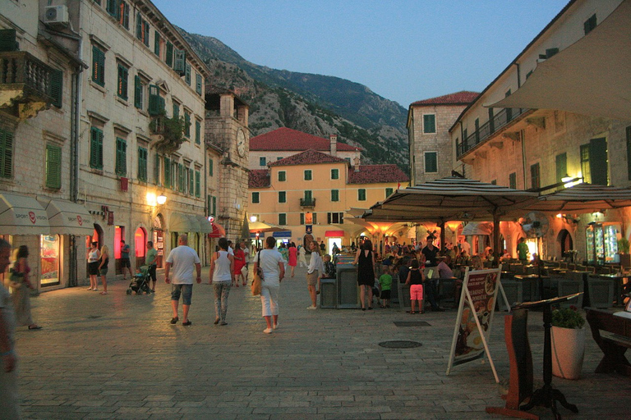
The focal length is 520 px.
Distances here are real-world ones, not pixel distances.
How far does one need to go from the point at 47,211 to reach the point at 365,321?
40.1 ft

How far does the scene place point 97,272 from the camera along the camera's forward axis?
17516 millimetres

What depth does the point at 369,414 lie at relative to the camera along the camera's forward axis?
16.0ft

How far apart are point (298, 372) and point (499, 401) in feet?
7.91

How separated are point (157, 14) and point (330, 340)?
24.0 metres

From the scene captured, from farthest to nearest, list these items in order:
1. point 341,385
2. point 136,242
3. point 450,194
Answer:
point 136,242 > point 450,194 > point 341,385

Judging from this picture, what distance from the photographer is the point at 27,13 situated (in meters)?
16.9

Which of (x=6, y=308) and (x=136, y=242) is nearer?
(x=6, y=308)

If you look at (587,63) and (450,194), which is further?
(450,194)

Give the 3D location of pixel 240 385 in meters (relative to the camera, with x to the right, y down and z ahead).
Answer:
(-0.85, 1.99, 5.91)

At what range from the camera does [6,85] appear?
49.7 feet

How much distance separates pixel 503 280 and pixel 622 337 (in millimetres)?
6527

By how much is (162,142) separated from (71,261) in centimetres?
974

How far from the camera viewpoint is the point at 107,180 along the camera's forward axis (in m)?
22.5

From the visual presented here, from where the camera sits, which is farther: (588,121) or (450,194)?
(588,121)

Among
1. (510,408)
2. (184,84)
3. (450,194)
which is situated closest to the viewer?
(510,408)

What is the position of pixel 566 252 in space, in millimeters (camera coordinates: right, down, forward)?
(9944, 1676, 20703)

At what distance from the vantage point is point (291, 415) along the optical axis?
489cm

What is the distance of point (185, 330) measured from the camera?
9.79m

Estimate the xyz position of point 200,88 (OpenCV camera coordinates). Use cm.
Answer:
(-796, -848, 3631)

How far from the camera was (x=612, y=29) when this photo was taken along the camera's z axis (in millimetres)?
4562

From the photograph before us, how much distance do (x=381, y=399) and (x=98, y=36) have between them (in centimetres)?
2106

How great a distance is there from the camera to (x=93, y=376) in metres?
6.43
